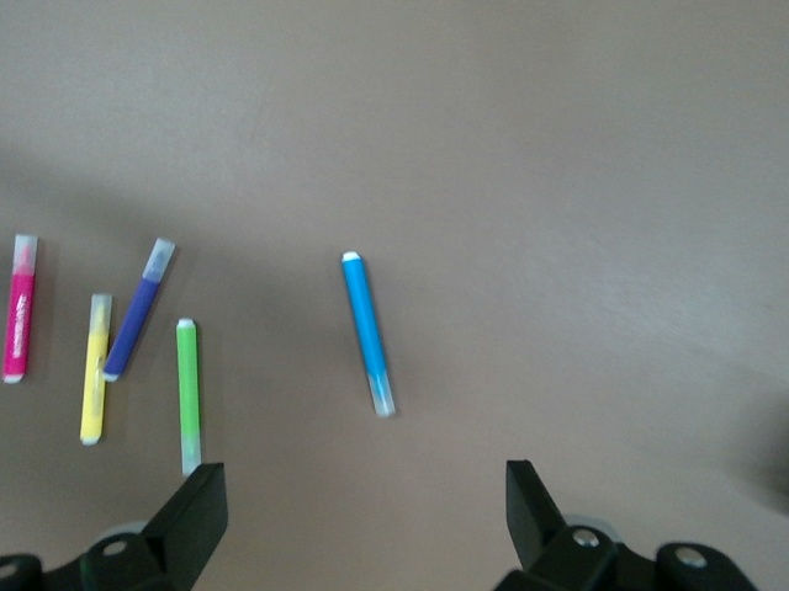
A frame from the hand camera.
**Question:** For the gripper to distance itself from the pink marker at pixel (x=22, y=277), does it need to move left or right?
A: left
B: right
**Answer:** B

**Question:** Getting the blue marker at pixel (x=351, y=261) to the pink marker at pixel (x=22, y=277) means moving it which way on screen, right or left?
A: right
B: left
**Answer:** B

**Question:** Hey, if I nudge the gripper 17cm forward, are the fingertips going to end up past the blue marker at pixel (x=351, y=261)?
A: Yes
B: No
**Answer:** B

